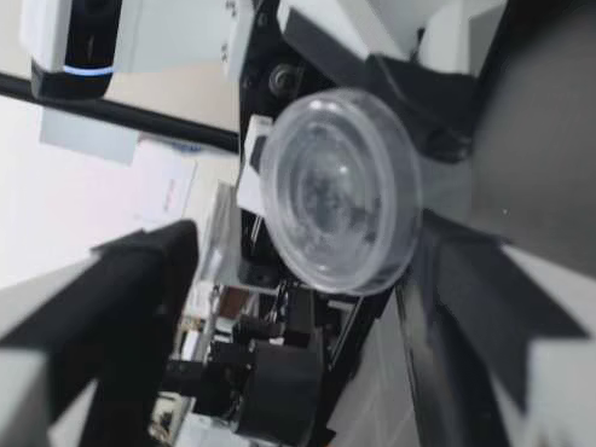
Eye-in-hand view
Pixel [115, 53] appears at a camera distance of 27.8 cm.
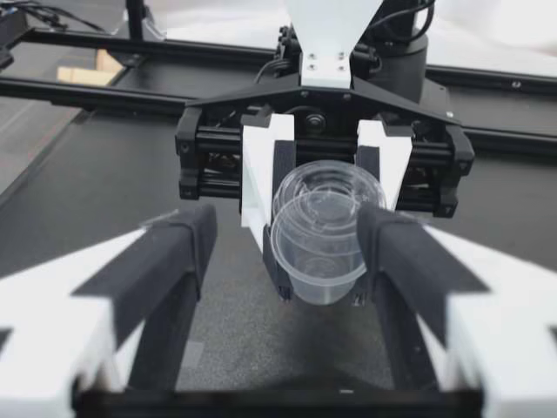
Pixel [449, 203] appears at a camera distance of 29.6 cm.
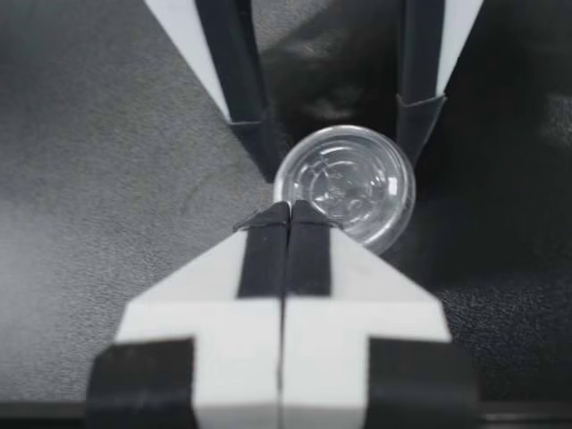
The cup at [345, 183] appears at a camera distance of 17.4 cm.
